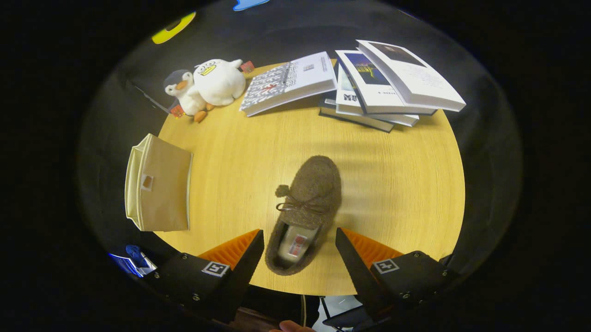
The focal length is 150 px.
Report the point-to-point distance between point column 352, row 245 and the round pale wood-grain table located at column 406, row 184. Measure in centimeters.
Answer:
Approx. 21.9 cm
Is point column 428, row 142 out past 10 cm from the camera?
Answer:
Yes
I want to know how far the round pale wood-grain table located at column 406, row 184 is from the camera. Measure in centimeters.
Answer:
Approx. 24.4 cm
What distance separates point column 423, row 196 from point column 428, row 142 in centimeters?
Answer:
Approx. 14.6 cm
Estimate depth: point column 221, row 171. Measure in centimeters.
Answer:
Approx. 33.7 cm
how far apart point column 318, row 262 and point column 343, row 135
Measure in centimeters.
Answer:
Approx. 29.7 cm
Camera distance of point column 322, row 268 in centimeters?
Answer:
Approx. 23.5 cm
